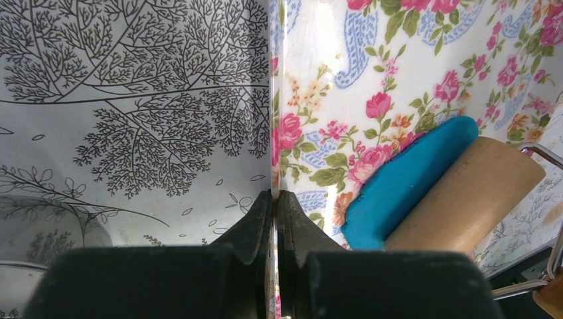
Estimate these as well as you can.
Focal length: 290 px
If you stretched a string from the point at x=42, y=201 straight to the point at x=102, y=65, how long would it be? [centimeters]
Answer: It comes to 6.0 cm.
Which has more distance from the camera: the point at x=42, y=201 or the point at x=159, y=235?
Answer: It would be the point at x=159, y=235.
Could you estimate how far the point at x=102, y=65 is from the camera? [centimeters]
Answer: I'd say 9.8 cm.
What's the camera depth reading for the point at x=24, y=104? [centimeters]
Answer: It's 9.5 cm away.
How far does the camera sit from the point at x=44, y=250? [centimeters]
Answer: It's roughly 10.1 cm from the lens.
